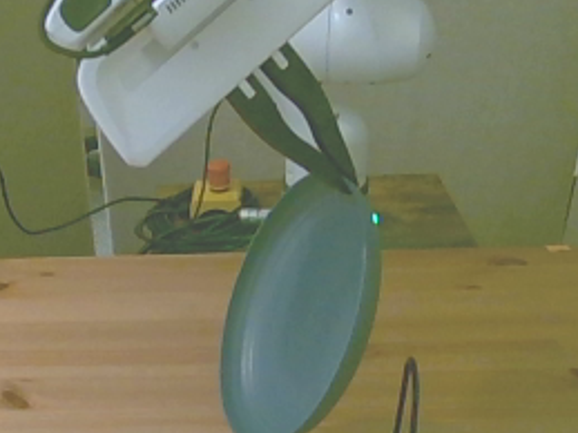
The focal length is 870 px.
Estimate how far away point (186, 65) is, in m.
0.526
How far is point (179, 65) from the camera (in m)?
0.526
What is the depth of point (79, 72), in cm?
51.2
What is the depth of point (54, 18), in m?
0.498
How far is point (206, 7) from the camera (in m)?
0.524
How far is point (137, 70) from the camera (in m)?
0.526
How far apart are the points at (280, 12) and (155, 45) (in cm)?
7.9
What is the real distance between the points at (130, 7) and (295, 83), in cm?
11.3
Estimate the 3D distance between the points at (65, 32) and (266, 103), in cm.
13.1
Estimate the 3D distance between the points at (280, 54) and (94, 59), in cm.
11.6
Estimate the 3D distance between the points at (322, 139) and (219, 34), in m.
0.092
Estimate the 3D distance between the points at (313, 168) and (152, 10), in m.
0.139
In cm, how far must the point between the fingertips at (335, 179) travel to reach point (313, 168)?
2.3
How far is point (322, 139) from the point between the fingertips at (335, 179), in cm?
3.1
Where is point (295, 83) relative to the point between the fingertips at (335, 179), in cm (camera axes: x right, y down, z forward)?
-3.0, -5.6, -2.7
